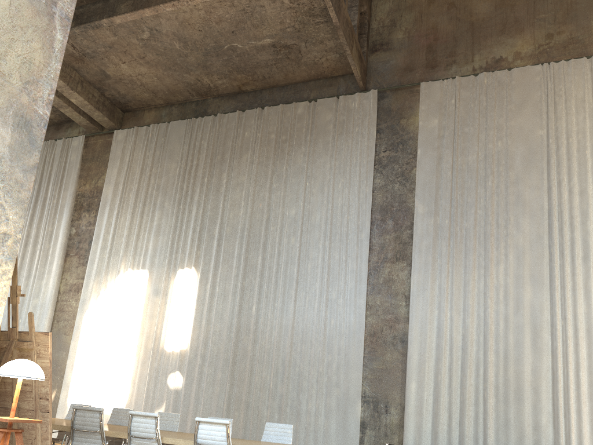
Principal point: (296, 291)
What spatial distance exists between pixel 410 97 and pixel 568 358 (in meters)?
6.62

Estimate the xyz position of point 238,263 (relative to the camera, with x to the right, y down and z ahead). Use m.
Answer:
(-1.37, -0.66, 11.97)

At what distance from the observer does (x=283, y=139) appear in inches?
489

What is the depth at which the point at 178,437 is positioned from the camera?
6.05 meters

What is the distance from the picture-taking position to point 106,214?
45.6 feet

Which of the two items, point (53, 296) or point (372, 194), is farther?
point (53, 296)

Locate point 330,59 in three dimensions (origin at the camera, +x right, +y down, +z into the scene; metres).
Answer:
(0.80, -5.46, 12.01)

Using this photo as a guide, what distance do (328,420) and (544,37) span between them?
929 centimetres

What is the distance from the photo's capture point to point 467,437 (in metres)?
9.18

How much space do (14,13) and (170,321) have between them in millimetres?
9322

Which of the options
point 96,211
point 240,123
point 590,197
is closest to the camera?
point 590,197

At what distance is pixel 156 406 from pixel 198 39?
8.52 m

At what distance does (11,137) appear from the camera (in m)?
3.28

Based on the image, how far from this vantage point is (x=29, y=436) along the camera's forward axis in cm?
366

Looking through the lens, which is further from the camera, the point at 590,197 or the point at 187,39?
the point at 187,39

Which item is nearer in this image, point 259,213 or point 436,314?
point 436,314

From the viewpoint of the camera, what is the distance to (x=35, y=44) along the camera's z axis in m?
3.46

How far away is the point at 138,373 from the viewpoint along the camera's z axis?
1217 centimetres

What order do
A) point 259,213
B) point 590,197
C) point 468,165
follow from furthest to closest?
point 259,213 > point 468,165 > point 590,197

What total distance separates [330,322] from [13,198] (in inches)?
315

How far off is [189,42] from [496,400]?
10235 millimetres

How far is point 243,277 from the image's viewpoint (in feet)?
38.6

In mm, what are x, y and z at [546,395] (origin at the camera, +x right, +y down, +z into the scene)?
(4399, 1832, 8960)
